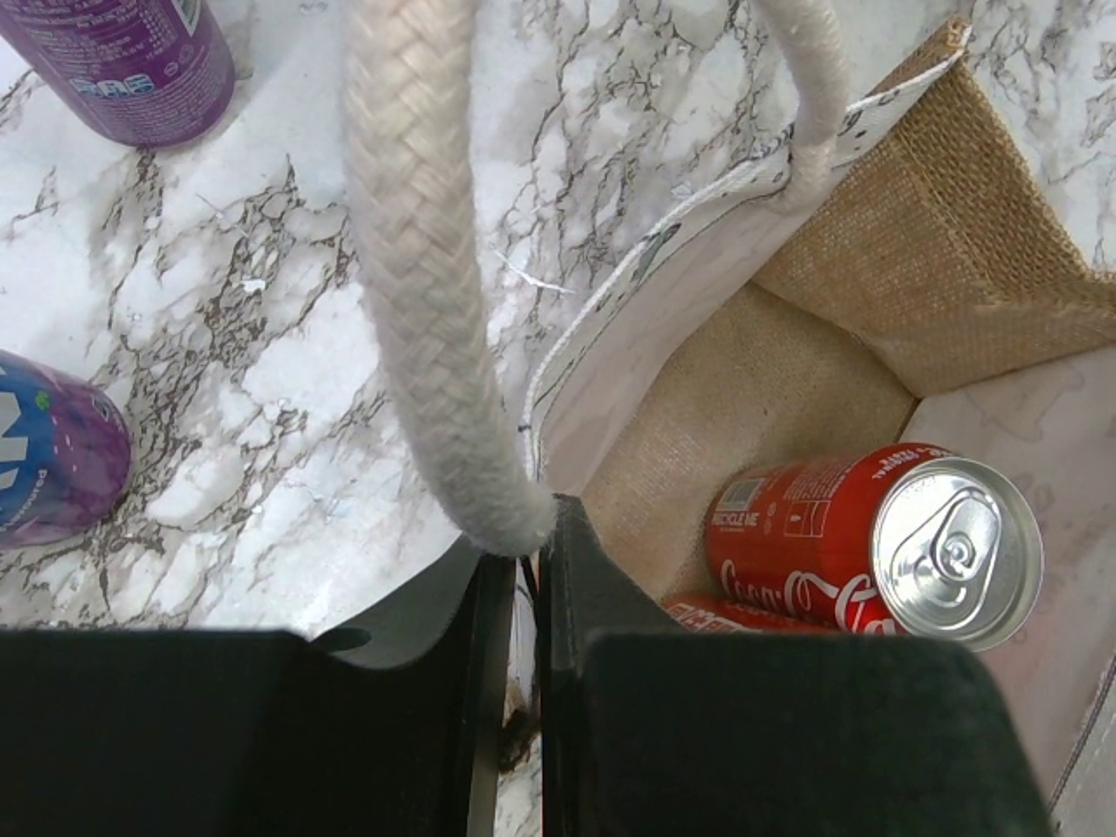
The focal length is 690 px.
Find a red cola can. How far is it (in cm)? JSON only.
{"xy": [904, 539], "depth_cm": 18.7}
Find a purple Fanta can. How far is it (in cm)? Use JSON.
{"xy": [142, 68], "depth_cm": 23.0}
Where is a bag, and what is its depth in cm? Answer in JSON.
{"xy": [874, 286], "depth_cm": 23.5}
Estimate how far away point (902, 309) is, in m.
0.233
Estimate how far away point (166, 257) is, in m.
0.274
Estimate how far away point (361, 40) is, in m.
0.051
